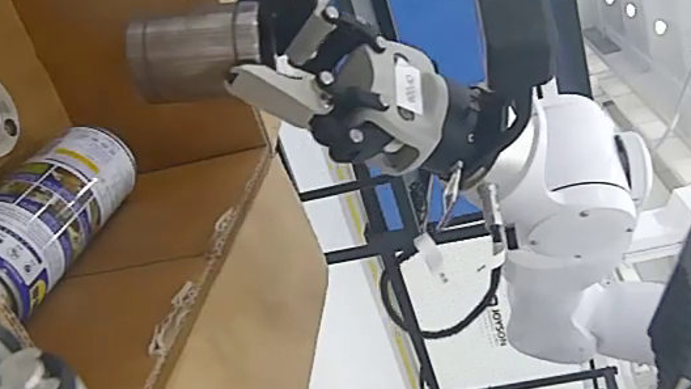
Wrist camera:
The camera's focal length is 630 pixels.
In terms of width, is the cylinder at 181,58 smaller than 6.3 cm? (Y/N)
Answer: Y.
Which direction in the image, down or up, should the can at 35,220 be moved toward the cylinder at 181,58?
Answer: Up.
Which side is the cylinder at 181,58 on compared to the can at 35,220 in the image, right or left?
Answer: Right.
